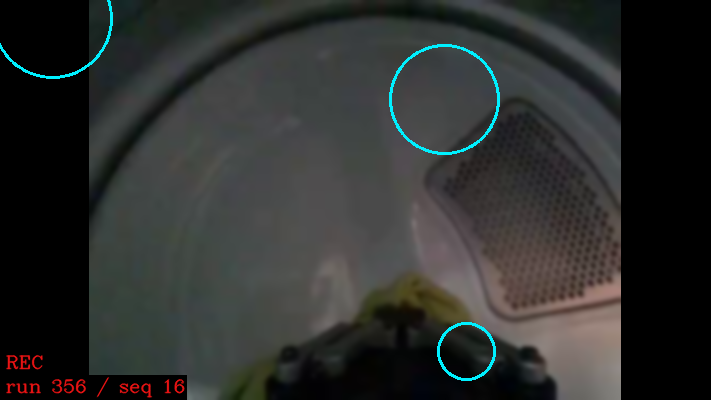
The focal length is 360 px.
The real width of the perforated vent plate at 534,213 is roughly 0.16 meters.
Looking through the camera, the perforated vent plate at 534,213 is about 0.38 meters away.
